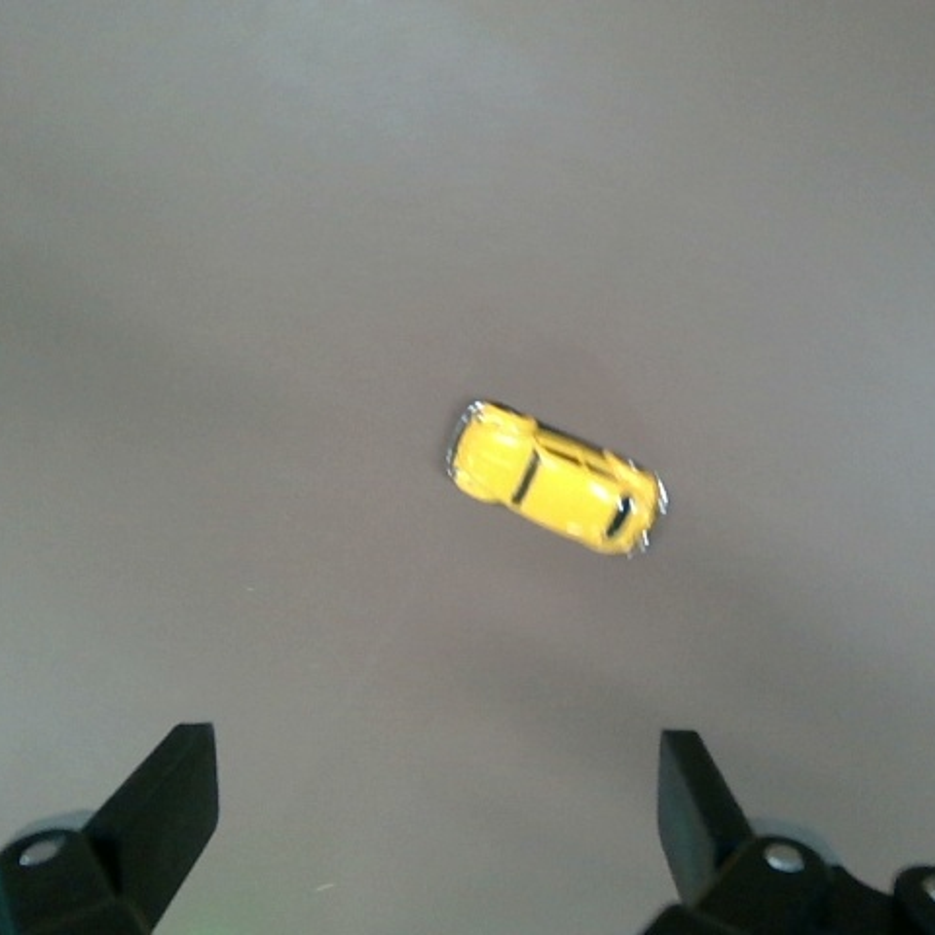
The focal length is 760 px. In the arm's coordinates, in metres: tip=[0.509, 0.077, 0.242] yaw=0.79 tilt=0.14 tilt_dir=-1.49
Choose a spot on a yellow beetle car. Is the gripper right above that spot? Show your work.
Yellow beetle car: pixel (569, 486)
Where the gripper would land: (507, 495)
Error right in the image ≈ 0.030 m
Error up in the image ≈ 0.006 m
Image right, in the arm's axes = (cos(yaw), sin(yaw)) = (cos(0.79), sin(0.79)) = (0.704, 0.710)
Image up, in the arm's axes = (-sin(yaw), cos(yaw)) = (-0.710, 0.704)
Move = error right × image right + error up × image up = 0.030 × (0.704, 0.710) + 0.006 × (-0.710, 0.704) = (0.017, 0.026) m
Target = tip + move = (0.509, 0.077) + (0.017, 0.026) = (0.526, 0.103) m
Distance to move = √(0.017² + 0.026²) = 0.031 m
Lined up (within 0.02 m)? 0.031 ≥ 0.02, so no
